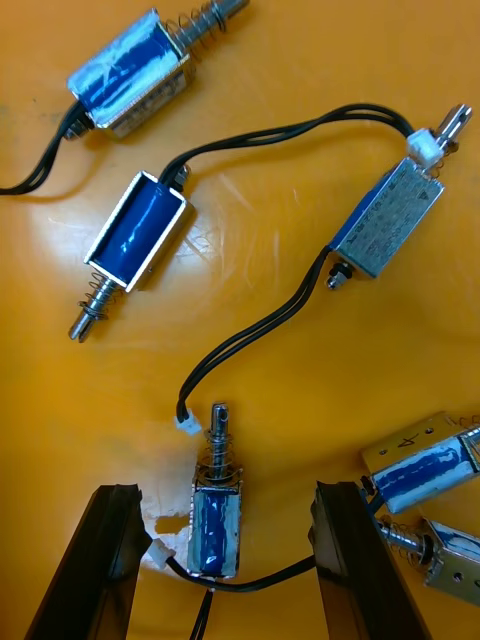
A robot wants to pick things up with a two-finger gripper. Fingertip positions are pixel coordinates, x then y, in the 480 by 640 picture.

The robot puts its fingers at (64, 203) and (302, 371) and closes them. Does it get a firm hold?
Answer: Yes

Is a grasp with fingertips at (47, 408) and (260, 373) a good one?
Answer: No

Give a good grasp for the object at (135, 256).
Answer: [[140, 158], [265, 438]]

